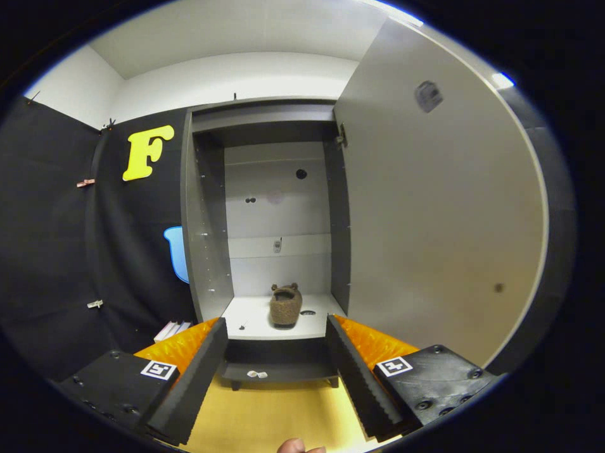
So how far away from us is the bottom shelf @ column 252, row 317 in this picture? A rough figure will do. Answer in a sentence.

I'd say 50 cm.

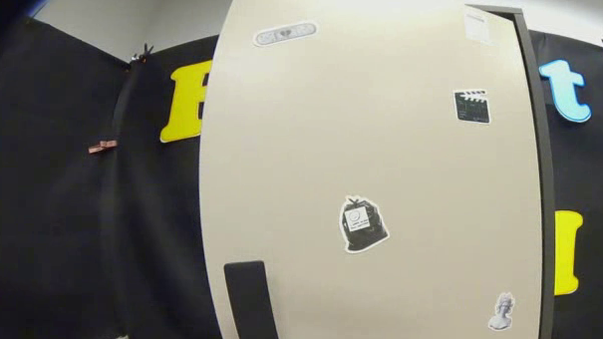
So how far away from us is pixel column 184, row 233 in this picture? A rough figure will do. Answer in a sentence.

I'd say 84 cm.

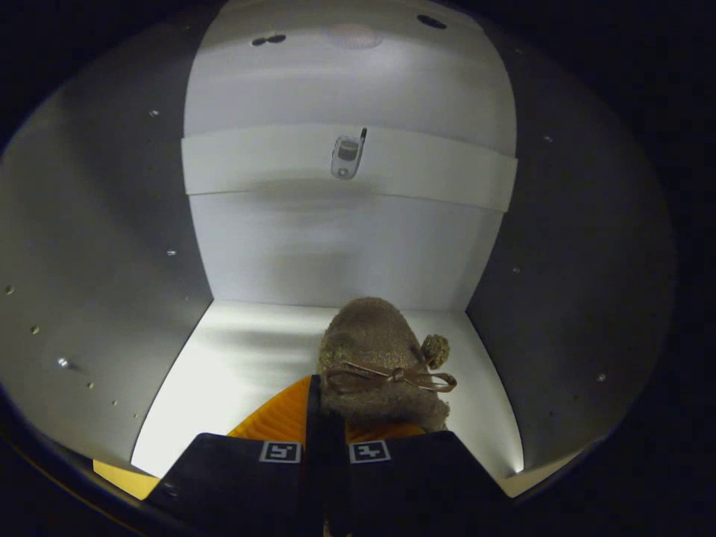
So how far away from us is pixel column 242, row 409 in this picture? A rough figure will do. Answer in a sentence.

I'd say 16 cm.

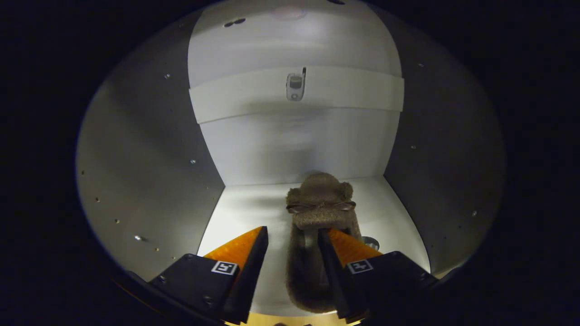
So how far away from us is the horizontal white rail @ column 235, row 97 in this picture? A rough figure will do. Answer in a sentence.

I'd say 18 cm.

